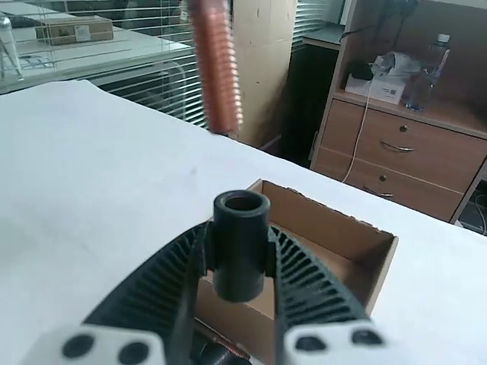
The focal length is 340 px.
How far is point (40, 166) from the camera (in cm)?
43.9
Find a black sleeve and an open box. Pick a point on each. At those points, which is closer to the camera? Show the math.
Black sleeve: at (241, 255), depth ~ 13.0 cm
Open box: at (358, 242), depth ~ 35.3 cm
Compare the depths: 13.0 < 35.3
Closer: black sleeve
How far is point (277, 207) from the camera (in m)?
0.39
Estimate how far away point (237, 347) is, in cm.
26.7
